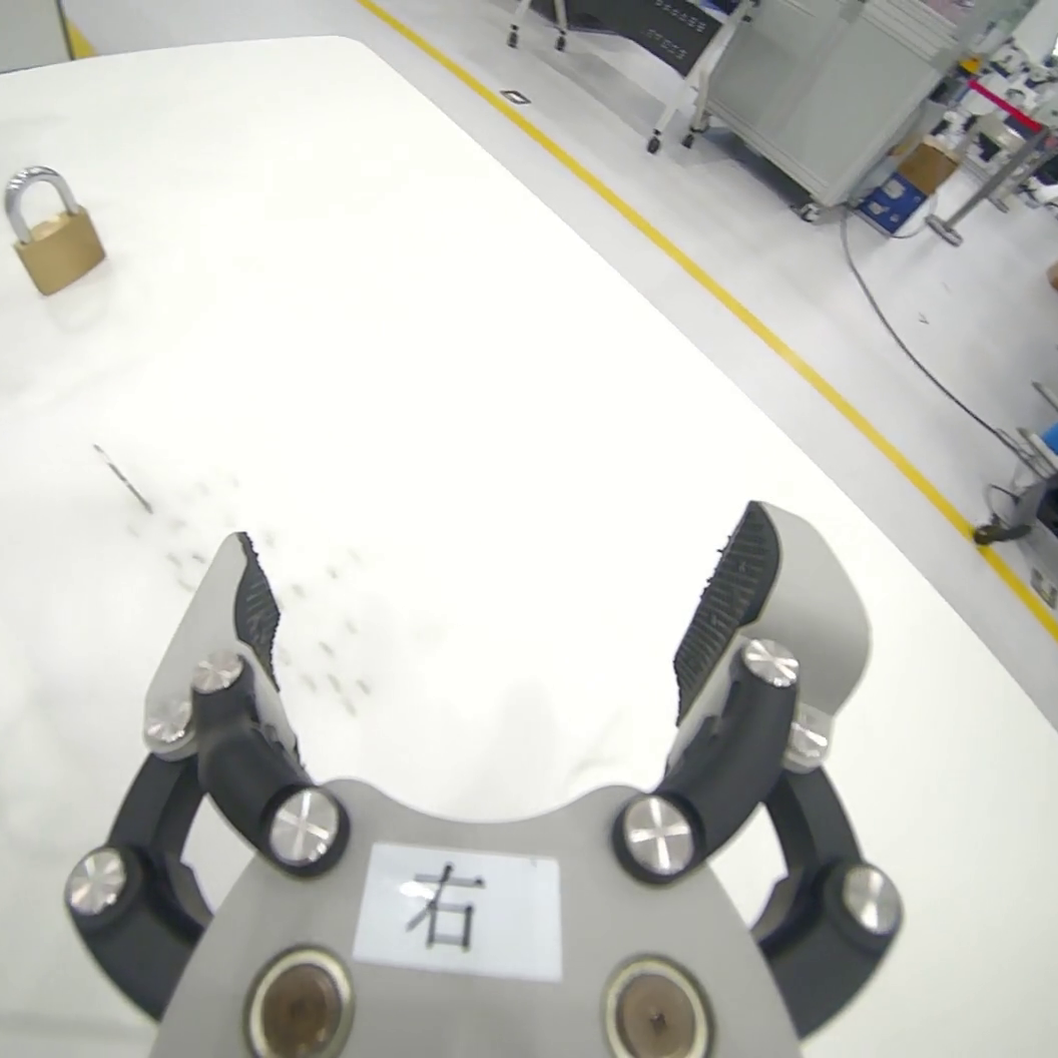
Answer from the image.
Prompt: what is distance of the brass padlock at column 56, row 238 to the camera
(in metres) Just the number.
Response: 0.245

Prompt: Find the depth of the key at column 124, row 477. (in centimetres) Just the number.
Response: 22.4

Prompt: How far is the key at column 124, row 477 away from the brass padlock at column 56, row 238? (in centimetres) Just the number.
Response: 14.9

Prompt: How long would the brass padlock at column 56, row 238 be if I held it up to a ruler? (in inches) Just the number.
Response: 2.3

